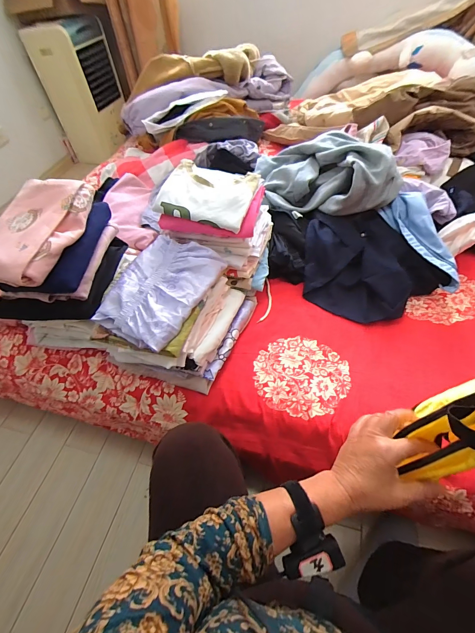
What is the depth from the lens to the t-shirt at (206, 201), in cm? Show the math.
Edge pixels: (163, 183), (250, 204)
True size across the line of sight ≈ 20.9 cm
Size in pixels = √((250 - 163)² + (204 - 183)²) = 89 px
Focal length ≈ 300 px
Depth = focal length × true size / size in pixels = 300 × 20.9 / 89 = 70.4 cm
